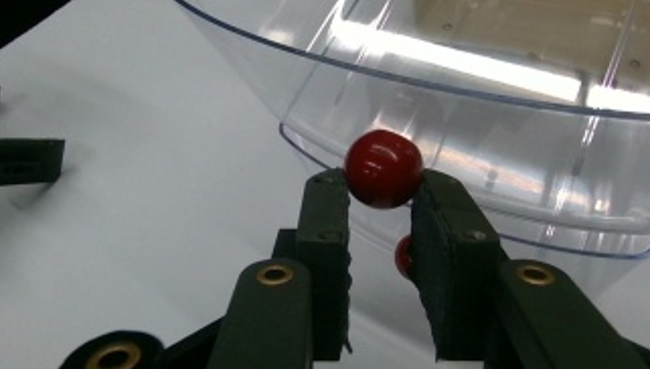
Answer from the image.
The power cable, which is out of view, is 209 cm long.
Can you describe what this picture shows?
A dark robotic gripper holds a shiny red ball between its two fingers near a clear plastic container on a pale surface.
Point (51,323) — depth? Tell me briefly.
It's roughly 8.0 inches from the lens.
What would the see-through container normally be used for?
It is normally used for holding or storing things.
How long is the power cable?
The power cable is 209 cm long.
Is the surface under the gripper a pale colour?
Yes, it's pale.
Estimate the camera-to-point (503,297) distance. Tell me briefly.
Depth: 2.7 inches.
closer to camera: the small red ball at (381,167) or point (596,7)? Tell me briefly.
Closer: the small red ball at (381,167)
